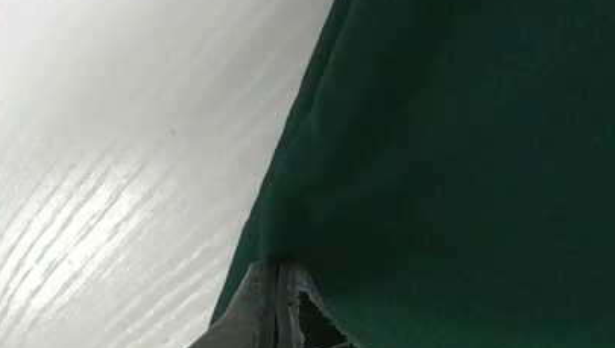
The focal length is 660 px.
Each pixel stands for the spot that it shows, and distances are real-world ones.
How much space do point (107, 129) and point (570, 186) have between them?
10.9 cm

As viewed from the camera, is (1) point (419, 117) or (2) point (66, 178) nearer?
(1) point (419, 117)

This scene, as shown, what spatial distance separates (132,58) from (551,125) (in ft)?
0.309

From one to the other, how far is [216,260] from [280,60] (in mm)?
57

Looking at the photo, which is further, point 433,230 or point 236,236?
point 236,236

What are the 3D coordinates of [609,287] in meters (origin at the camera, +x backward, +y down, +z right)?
(-0.130, 0.023, 0.059)

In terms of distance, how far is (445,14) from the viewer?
121 mm

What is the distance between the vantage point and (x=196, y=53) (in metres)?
0.149

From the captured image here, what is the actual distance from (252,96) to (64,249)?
8.1 cm

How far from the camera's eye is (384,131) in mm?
131

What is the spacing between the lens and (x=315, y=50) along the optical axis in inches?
5.43

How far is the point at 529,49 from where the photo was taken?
0.119m

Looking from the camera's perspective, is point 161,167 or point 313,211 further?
point 161,167

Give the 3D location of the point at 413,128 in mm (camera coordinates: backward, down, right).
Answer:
(-129, -9, 21)

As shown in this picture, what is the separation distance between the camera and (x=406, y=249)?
13.9 centimetres

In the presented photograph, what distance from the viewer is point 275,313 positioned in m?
0.108

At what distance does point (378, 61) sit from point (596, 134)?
42 millimetres

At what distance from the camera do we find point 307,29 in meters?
0.138

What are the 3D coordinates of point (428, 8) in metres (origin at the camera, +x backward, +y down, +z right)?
(-0.121, -0.030, 0.022)

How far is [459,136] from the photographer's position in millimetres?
127

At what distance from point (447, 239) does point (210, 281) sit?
0.068m
